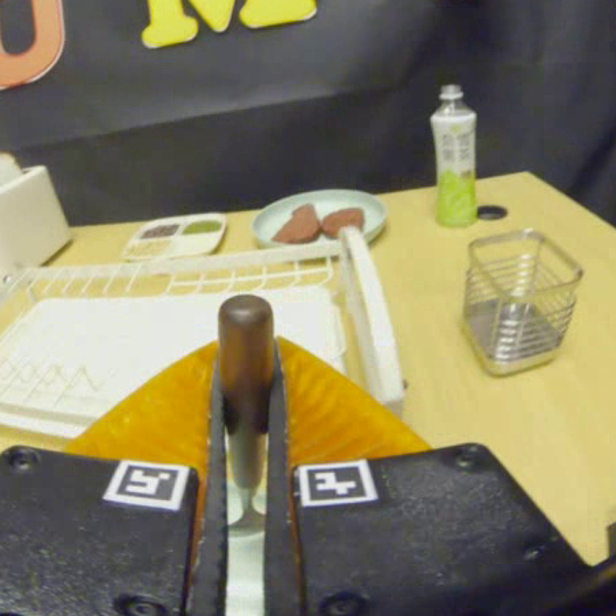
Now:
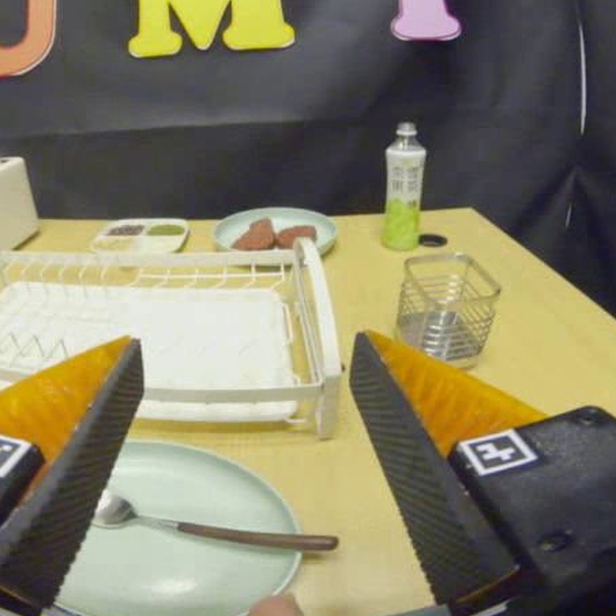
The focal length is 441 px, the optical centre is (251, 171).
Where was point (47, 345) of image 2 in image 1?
[68, 372]
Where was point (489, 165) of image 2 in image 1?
[541, 124]
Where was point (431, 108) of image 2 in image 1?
[471, 68]
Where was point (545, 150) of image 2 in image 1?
[595, 106]
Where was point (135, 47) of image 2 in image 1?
[149, 37]
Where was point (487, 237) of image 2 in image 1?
[548, 203]
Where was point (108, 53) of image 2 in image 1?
[122, 48]
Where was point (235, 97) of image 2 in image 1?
[262, 77]
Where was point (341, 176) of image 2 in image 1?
[385, 149]
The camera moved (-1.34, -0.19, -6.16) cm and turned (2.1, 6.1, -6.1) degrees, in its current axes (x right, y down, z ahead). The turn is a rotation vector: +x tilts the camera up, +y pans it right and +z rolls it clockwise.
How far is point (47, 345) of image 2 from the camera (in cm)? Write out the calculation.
Same point in image 1: (68, 372)
Lens distortion: too large to triangulate
Depth by eye ~ 38.0 cm
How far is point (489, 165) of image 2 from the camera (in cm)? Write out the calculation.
Same point in image 1: (541, 124)
Lens distortion: too large to triangulate
Depth by eye ~ 91.5 cm
